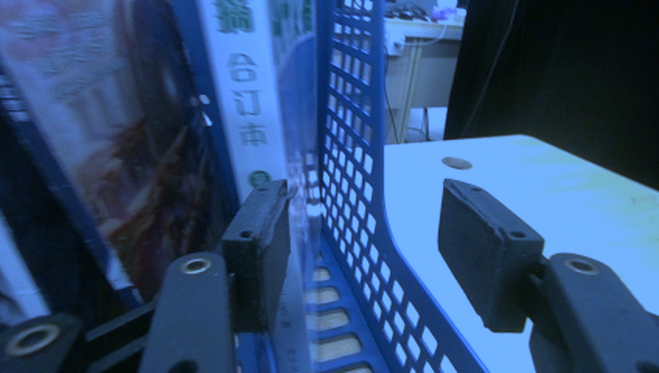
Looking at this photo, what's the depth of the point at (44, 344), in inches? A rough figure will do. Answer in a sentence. Measured from the camera, the point at (44, 344) is 2 inches away.
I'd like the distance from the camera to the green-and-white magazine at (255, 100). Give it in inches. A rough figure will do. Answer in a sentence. The green-and-white magazine at (255, 100) lies at roughly 4 inches from the camera.
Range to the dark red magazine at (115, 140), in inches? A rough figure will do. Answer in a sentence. As far as I can tell, the dark red magazine at (115, 140) is 5 inches from the camera.
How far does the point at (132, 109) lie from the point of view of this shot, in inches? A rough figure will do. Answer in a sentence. Looking through the camera, the point at (132, 109) is about 6 inches away.
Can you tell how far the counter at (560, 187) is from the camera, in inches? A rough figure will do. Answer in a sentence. The distance between the lens and the counter at (560, 187) is 19 inches.
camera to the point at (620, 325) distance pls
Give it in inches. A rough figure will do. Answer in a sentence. Looking through the camera, the point at (620, 325) is about 2 inches away.
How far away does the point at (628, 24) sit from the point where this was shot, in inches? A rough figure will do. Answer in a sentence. The estimated depth of the point at (628, 24) from the camera is 46 inches.
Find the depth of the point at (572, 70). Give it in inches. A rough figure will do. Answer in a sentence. The distance between the camera and the point at (572, 70) comes out to 54 inches.
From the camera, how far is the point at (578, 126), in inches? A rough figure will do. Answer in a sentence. The camera sees the point at (578, 126) at a depth of 54 inches.
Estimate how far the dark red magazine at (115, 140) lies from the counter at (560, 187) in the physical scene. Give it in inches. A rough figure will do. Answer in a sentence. The actual distance between the counter at (560, 187) and the dark red magazine at (115, 140) is close to 22 inches.
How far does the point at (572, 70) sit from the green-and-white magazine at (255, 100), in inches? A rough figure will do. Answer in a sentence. A string stretched from the green-and-white magazine at (255, 100) to the point at (572, 70) would measure 66 inches.
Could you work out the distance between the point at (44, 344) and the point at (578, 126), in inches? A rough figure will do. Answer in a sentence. The segment joining the point at (44, 344) and the point at (578, 126) has a length of 67 inches.
